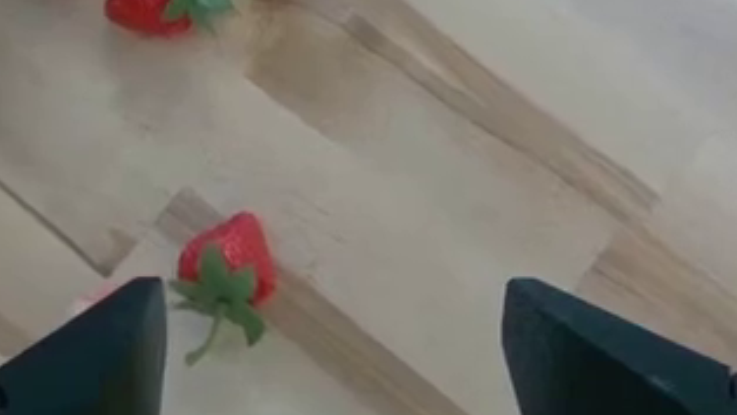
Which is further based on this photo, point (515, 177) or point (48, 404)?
point (515, 177)

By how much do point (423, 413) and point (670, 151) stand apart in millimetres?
125

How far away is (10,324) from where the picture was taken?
10.20 inches

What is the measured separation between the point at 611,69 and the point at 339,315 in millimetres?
131

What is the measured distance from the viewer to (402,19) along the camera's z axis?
0.280 m

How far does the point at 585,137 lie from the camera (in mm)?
278

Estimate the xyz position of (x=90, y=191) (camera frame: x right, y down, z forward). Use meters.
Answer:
(-0.101, -0.006, 0.267)

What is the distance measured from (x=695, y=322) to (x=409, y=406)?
101mm

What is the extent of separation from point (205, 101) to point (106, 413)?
209 mm

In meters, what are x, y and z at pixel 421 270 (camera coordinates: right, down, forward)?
(0.017, 0.022, 0.269)

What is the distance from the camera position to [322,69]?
10.88 inches

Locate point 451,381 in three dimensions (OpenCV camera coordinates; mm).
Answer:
(27, 59, 266)

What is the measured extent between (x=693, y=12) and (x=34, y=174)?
24.5cm

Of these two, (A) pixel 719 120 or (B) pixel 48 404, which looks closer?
(B) pixel 48 404

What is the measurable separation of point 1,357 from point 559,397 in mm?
225

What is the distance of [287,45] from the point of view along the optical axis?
0.277m

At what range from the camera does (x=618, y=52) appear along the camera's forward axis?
0.283 meters

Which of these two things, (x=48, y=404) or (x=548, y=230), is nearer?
(x=48, y=404)

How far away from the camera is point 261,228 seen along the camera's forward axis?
268 millimetres

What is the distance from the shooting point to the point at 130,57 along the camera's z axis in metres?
0.273

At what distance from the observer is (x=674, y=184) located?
0.278 meters
